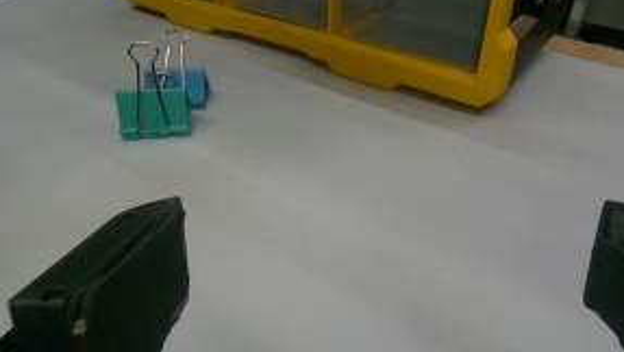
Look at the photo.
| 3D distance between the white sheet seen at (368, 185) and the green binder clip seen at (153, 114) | 14.2 cm |
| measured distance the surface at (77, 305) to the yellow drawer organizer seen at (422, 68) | 29.0 cm |
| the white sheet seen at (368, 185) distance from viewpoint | 25.8 cm |
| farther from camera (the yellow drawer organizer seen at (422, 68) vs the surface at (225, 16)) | the surface at (225, 16) |
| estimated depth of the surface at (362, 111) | 32.1 cm |
